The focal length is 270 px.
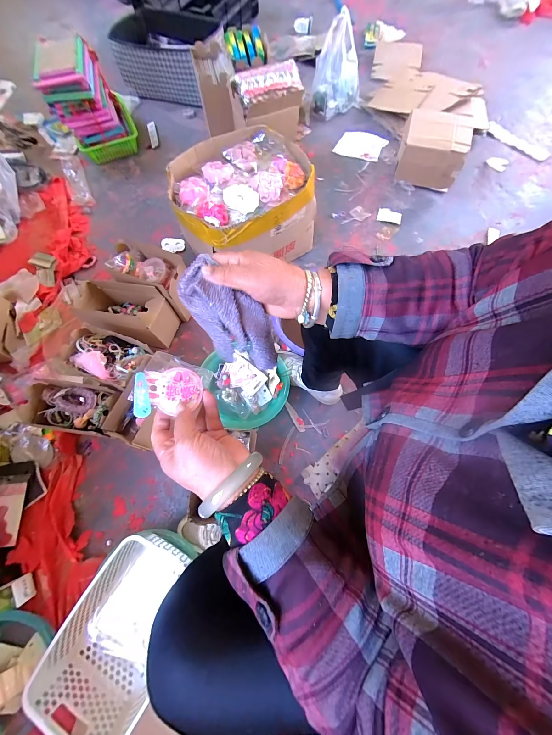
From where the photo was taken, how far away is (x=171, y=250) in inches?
38.81

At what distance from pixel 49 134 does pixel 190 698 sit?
1.970m

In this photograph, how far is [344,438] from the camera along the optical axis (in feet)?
1.673

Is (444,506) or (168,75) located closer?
(444,506)

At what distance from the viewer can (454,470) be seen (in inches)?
7.31

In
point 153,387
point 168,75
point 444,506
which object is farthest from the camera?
point 168,75

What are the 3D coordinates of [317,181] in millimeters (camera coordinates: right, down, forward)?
(169, -768, 1104)

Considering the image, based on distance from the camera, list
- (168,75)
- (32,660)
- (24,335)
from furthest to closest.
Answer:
(168,75) > (24,335) > (32,660)

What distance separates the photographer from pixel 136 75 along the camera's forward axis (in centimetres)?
130.0

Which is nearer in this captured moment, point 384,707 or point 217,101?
point 384,707

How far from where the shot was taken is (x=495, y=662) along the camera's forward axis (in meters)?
0.130

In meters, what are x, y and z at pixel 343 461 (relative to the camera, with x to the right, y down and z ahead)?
(0.115, 0.162, 0.460)

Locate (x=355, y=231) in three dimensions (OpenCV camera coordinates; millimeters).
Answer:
(304, -521, 1022)

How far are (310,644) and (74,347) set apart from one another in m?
0.754

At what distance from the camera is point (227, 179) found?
75.5 cm

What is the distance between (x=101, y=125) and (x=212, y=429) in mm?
1437

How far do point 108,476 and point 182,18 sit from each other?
222.5 cm

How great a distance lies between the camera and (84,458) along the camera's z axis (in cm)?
72.2

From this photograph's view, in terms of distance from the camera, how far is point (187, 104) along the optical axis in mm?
1348

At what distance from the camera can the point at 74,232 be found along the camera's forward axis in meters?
1.022

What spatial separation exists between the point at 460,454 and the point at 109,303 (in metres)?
0.899

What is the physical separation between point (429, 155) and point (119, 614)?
167.6cm

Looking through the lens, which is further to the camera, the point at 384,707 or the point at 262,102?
the point at 262,102
